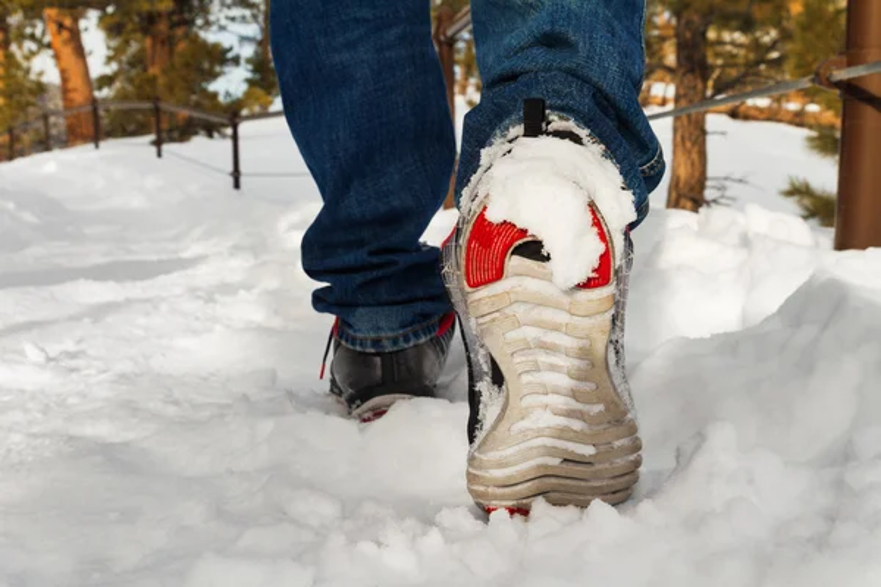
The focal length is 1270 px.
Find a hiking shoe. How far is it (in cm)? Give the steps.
Pixel: (544, 355)
Edge pixels: (526, 109), (558, 502)
Size in the image = √((558 − 526)² + (502 − 109)²) = 394 px
True size ≈ 27.1 cm
Distance = focal length × true size / size in the image = 1270 × 27.1 / 394 = 87.4 cm
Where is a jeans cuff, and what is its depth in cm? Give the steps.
Pixel: (388, 339)
Edge pixels: (339, 341), (436, 332)
Size in the image = √((436 − 339)² + (341 − 332)²) = 97 px
True size ≈ 8.9 cm
Distance = focal length × true size / size in the image = 1270 × 8.9 / 97 = 116.5 cm
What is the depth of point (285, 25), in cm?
115.4
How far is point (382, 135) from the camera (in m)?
1.15
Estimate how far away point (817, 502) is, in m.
0.84
